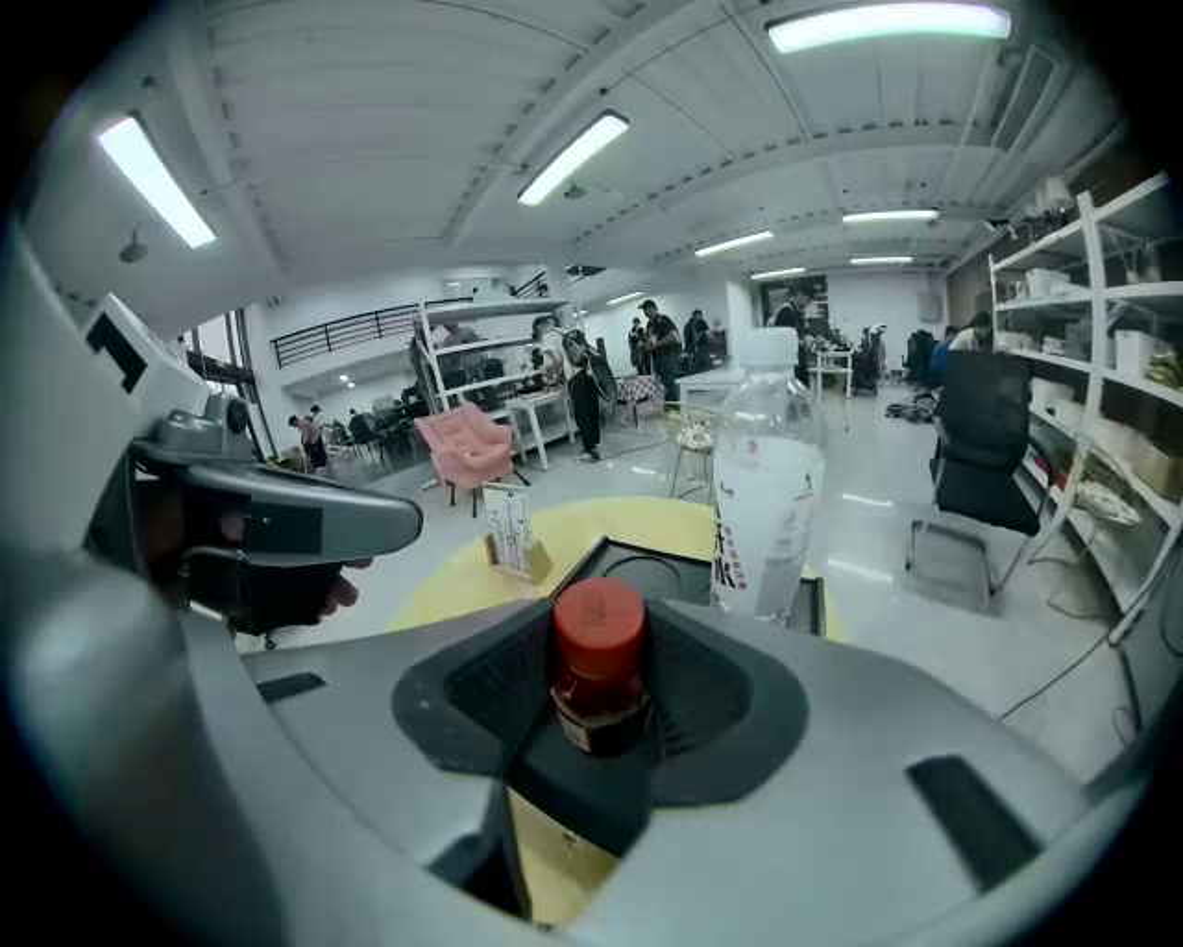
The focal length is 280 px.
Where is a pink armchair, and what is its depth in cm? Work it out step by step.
Location: (464, 452)
Endpoints: (437, 471), (511, 440)
Apparent size = √((511 - 437)² + (471 - 440)²) = 80 px
Real size ≈ 72.7 cm
Depth = focal length × real size / apparent size = 280 × 72.7 / 80 = 254.4 cm
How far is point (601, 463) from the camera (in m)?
2.864
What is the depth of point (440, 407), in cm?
305.0
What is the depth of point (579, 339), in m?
2.542
